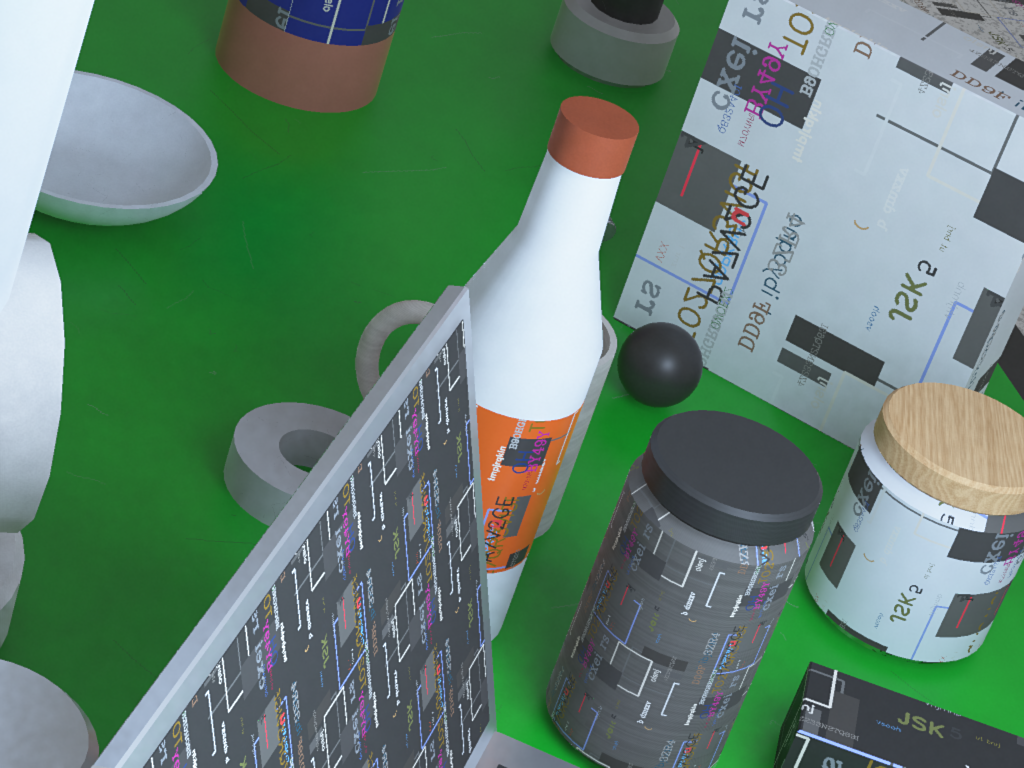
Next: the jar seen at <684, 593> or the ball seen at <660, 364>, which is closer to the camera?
the jar
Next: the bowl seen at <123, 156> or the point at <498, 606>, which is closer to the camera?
the point at <498, 606>
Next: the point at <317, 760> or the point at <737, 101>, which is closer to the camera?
the point at <317, 760>
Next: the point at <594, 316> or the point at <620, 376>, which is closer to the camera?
the point at <594, 316>
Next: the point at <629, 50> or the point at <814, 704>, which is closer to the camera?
the point at <814, 704>
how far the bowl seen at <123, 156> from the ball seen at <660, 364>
around 0.28 m
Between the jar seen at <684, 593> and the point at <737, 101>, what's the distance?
around 0.34 m
